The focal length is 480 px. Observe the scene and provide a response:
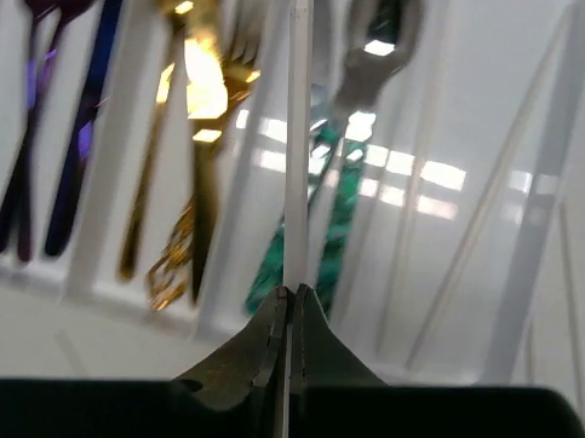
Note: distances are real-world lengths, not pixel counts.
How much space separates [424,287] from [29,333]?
0.257 meters

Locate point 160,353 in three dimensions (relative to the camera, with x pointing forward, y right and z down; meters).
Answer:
(0.303, -0.084, 0.087)

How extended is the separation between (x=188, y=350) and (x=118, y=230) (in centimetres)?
8.7

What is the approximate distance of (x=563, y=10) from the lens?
0.883 feet

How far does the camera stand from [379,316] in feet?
0.926

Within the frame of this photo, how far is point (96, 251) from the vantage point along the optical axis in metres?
0.303

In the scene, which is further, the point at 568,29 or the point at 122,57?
the point at 122,57

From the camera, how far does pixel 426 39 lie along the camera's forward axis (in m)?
0.278

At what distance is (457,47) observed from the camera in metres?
0.276

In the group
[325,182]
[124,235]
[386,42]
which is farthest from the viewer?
[124,235]

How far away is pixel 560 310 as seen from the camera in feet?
0.895

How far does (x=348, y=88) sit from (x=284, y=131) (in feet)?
0.146

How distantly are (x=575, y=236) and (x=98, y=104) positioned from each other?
0.299m

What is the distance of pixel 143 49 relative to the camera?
11.65 inches

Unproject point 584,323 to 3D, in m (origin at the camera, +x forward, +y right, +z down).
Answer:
(0.271, 0.175, 0.063)

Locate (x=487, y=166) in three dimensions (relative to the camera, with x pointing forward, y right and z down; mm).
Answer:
(275, 115, -31)

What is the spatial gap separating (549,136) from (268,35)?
17.5 centimetres

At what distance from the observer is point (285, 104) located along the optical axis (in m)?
0.285

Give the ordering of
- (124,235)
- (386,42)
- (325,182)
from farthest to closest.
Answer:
(124,235)
(325,182)
(386,42)

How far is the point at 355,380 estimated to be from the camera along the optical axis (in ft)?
0.255

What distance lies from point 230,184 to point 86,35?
12.9cm

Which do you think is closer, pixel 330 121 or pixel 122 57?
pixel 330 121
